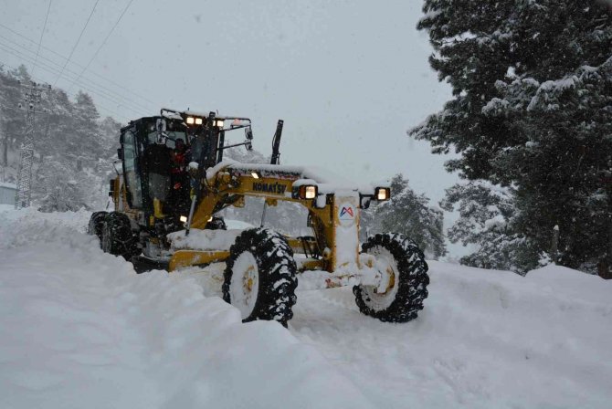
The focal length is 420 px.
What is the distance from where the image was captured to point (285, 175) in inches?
192

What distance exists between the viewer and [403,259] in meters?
4.88

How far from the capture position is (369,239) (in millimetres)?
5449

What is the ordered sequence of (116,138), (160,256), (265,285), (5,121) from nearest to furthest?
(265,285), (160,256), (5,121), (116,138)

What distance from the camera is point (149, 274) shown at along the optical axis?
485cm

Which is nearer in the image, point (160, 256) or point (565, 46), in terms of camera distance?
point (160, 256)

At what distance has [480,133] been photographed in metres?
10.7

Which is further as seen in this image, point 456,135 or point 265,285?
point 456,135

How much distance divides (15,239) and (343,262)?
8.00 metres

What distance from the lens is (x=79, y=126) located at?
161ft

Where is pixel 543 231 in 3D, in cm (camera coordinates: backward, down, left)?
(-945, 61, -540)

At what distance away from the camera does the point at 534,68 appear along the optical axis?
9391 mm

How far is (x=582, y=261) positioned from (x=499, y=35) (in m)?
5.46

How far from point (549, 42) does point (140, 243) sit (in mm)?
9719

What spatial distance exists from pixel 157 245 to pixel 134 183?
1428 mm

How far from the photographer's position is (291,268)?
162 inches

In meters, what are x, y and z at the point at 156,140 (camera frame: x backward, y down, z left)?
(-7.53, -1.17, 2.70)

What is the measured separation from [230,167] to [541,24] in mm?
7564

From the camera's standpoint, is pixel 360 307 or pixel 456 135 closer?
pixel 360 307

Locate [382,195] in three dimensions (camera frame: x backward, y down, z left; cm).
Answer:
(-477, -10, -88)

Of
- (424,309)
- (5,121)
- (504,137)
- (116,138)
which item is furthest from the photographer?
(116,138)

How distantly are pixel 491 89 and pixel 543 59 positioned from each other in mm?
1228

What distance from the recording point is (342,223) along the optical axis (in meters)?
4.57
